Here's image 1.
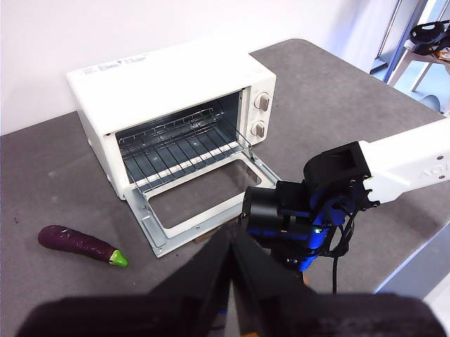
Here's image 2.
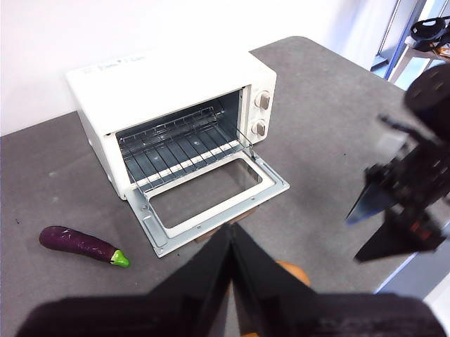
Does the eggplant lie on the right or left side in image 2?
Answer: Left
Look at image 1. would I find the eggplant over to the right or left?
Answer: Left
